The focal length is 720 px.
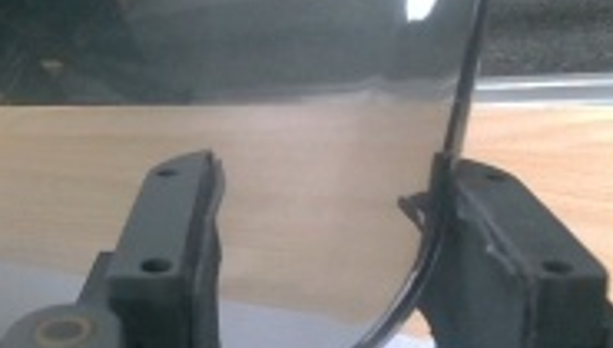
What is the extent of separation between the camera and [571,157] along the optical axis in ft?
0.802

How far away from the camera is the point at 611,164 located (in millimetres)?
238

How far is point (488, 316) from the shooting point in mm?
81

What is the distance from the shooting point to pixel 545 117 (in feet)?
0.854

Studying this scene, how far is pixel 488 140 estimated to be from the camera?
0.263 metres

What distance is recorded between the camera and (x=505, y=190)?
93 mm
